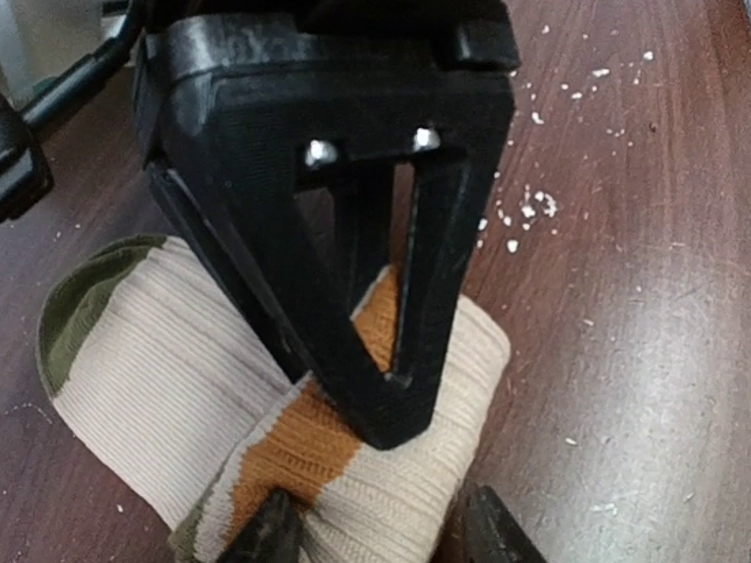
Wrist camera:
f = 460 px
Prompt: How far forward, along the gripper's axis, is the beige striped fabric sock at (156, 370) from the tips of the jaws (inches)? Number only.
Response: 2.1

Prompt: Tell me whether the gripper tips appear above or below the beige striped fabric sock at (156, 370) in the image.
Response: below

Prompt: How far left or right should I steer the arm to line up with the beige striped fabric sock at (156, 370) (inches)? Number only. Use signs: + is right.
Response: -3.1

